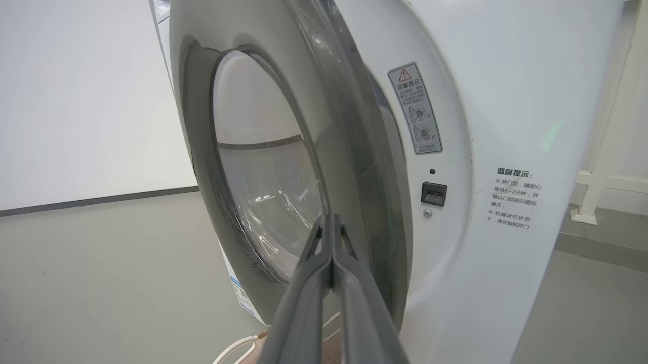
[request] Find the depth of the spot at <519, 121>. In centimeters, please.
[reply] 15.8 centimeters
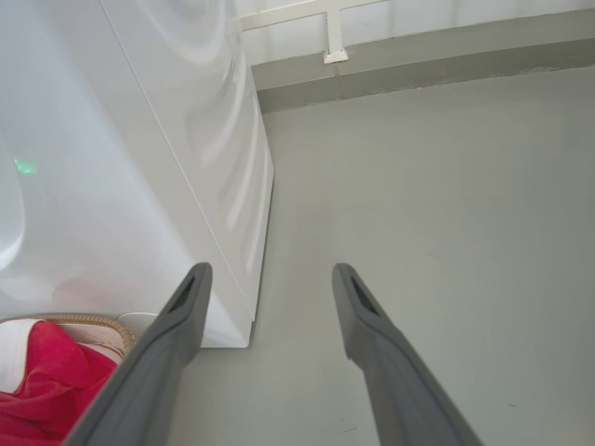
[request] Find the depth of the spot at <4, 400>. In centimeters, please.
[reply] 27.5 centimeters
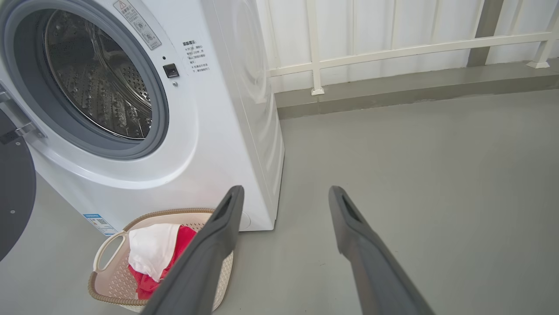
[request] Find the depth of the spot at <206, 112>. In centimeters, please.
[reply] 39.0 centimeters
